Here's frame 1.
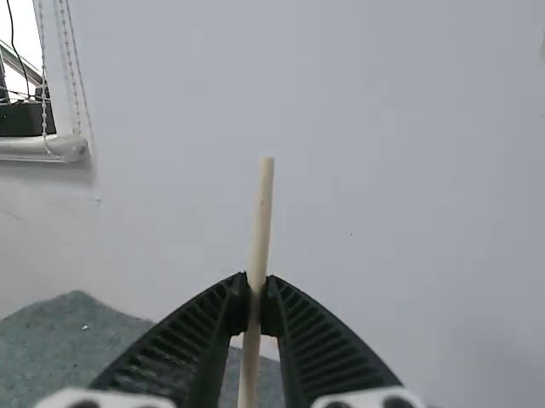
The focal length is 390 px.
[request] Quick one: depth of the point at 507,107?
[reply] 29.9 centimeters
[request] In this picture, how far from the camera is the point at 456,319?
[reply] 37.0 centimeters
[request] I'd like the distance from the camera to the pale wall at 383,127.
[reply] 35.0 centimeters
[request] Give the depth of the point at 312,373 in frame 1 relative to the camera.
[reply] 8.2 centimeters
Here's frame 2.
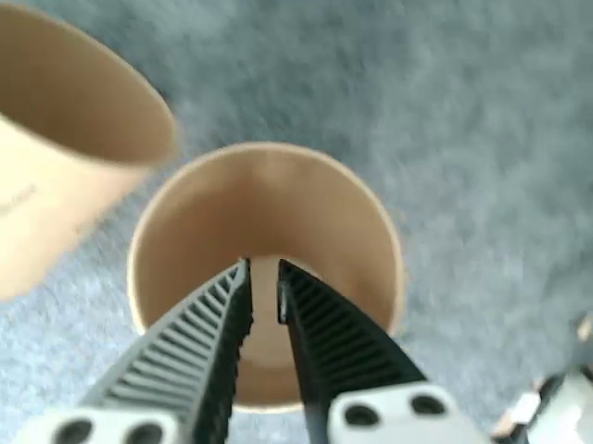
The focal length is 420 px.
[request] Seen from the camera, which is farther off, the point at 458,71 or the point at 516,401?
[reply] the point at 516,401
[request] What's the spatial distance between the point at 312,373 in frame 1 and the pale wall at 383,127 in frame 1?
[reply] 30.2 centimeters
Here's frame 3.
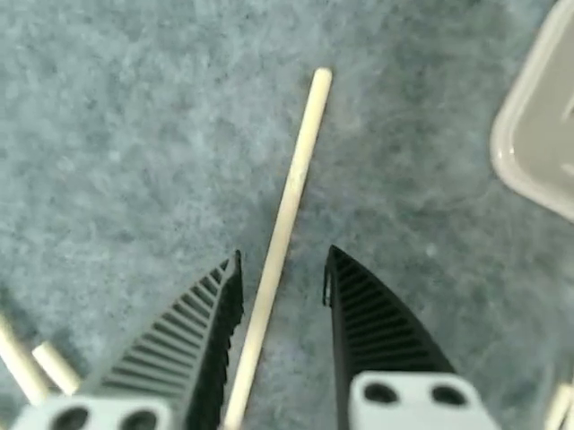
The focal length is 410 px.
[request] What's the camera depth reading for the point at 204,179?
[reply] 13.9 centimeters
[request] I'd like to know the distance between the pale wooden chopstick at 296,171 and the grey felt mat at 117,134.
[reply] 6.1 centimeters
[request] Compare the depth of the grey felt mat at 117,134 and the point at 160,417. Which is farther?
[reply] the grey felt mat at 117,134
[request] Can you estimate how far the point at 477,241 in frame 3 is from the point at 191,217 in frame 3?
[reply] 10.0 centimeters
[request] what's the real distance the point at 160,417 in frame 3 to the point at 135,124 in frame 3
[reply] 9.8 centimeters
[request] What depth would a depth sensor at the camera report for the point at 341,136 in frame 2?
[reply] 19.2 centimeters
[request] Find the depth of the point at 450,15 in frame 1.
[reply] 29.6 centimeters
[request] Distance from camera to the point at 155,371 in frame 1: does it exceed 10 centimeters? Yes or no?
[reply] no
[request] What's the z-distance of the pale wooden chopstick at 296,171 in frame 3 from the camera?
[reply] 13.7 centimeters
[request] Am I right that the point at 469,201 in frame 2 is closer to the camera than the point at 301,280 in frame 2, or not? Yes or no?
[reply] no
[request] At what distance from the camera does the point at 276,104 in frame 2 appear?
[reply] 19.1 centimeters
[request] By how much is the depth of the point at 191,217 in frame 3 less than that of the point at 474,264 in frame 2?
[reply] 6.7 centimeters
